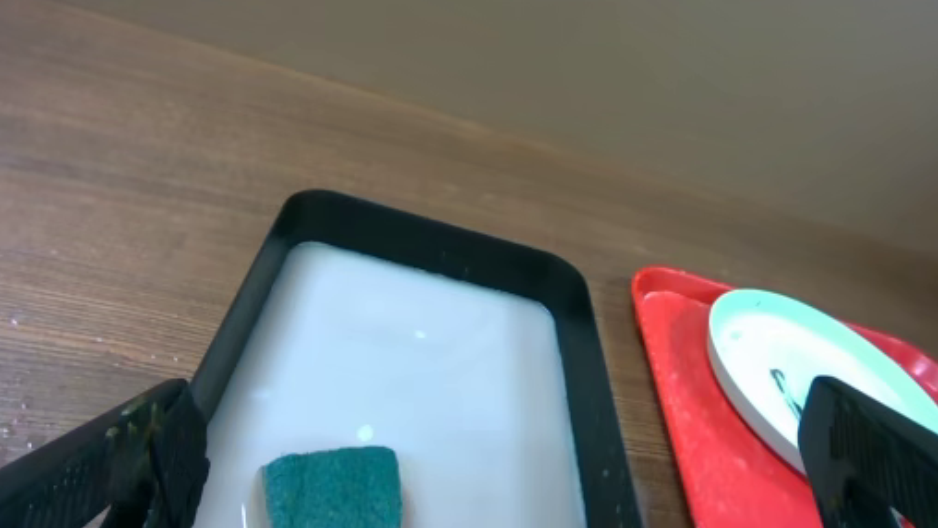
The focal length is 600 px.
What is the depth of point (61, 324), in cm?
27.2
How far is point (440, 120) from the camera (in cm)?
59.3
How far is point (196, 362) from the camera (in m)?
0.28
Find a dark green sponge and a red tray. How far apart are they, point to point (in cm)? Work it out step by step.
Dark green sponge: at (331, 490), depth: about 21.2 cm
Red tray: at (746, 490), depth: about 32.5 cm
Gap across the image: about 20.1 cm
Depth gap = 32.5 - 21.2 = 11.3 cm
Distance = sqrt(gap across the image^2 + depth gap^2) = sqrt(20.1^2 + 11.3^2) = 23.1 cm
